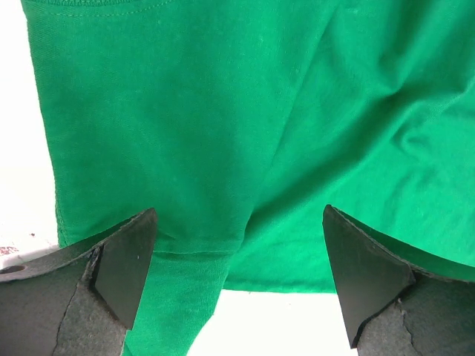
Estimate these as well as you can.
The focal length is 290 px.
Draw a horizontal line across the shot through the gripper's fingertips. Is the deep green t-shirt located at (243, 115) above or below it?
Above.
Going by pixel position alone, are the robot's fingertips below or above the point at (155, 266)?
Above.
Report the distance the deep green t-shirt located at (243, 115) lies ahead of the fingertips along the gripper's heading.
Roughly 0.056 meters.
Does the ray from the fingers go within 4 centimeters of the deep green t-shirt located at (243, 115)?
Yes.
